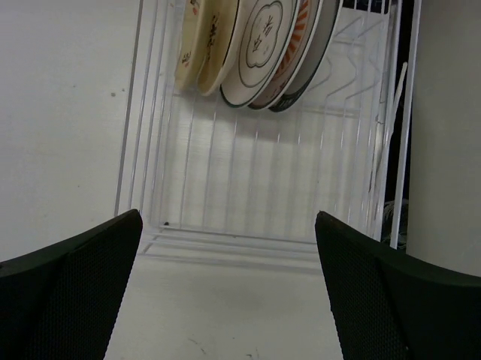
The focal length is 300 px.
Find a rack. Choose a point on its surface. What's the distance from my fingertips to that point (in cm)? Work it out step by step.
Where the fingertips would meet: pixel (228, 217), depth: about 14.9 cm
Rack: pixel (229, 185), depth: about 42.6 cm
Ahead = object depth - fingertip depth = 42.6 - 14.9 = 27.7 cm
Right of the fingertips: about -1.0 cm
Down from the fingertips: about -1.5 cm
Straight-line distance = sqrt(ahead^2 + right^2 + down^2) = sqrt(27.7^2 + (-1.0)^2 + (-1.5)^2) = 27.8 cm
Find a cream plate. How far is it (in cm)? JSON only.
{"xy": [310, 10], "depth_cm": 26.8}
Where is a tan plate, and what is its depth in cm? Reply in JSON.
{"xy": [199, 35], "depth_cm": 33.6}
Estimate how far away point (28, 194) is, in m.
0.41
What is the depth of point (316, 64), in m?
0.28
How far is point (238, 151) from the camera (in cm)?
42.8
